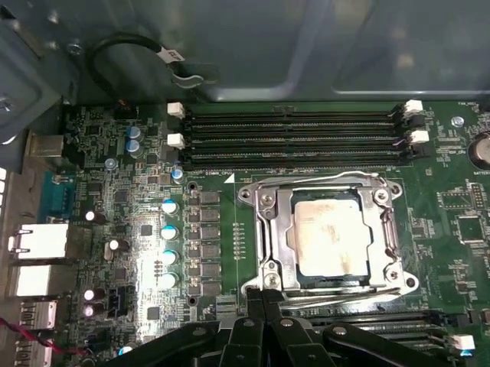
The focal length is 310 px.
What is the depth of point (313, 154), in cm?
19.3
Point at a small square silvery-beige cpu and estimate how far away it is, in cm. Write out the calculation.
Position in the image: (331, 238)
Edge pixels: (292, 238), (370, 238)
Apparent span = 370 - 292 = 78 px
Actual span: about 4.6 cm
Depth = focal length * actual span / apparent span = 310 * 4.6 / 78 = 18.3 cm
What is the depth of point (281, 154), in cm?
19.2
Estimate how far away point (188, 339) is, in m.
0.103
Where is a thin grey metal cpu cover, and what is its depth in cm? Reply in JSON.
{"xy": [285, 230], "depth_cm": 17.5}
